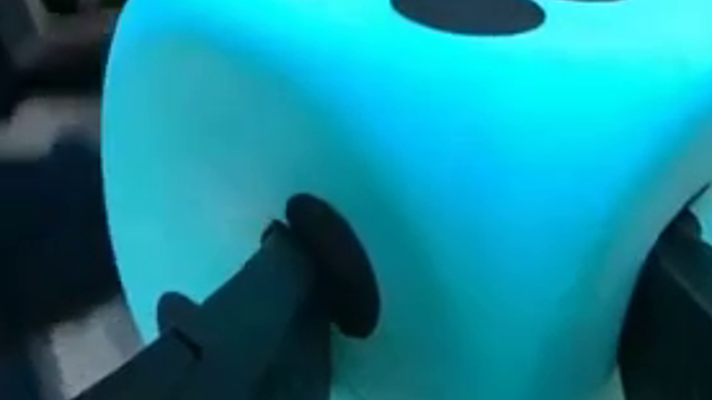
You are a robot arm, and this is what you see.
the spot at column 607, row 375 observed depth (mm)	95
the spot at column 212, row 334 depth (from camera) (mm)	76
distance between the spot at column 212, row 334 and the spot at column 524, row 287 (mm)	30
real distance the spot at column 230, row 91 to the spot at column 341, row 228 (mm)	22
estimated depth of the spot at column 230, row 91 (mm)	100
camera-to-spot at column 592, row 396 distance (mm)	94
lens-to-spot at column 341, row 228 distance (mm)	92
